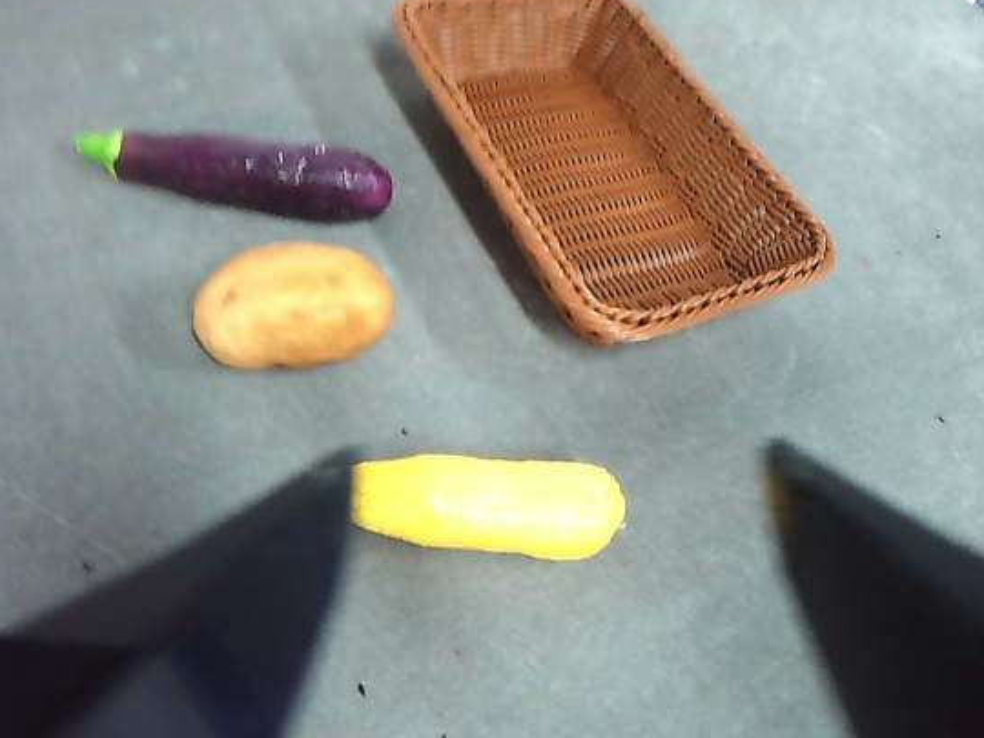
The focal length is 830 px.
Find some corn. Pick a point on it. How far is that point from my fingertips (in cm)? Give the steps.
Where the fingertips would meet: pixel (563, 469), depth ≈ 13.3 cm
Corn: pixel (491, 505), depth ≈ 36.7 cm
Ahead = object depth - fingertip depth = 36.7 - 13.3 = 23.4 cm
Right of the fingertips ≈ -3.2 cm
Down from the fingertips ≈ 6.4 cm
Total distance = √(ahead² + right² + down²) = √(23.4² + (-3.2)² + 6.4²) = 24.5 cm
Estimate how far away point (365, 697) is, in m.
0.343
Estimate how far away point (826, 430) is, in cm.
50.5
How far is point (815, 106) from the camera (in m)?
0.732
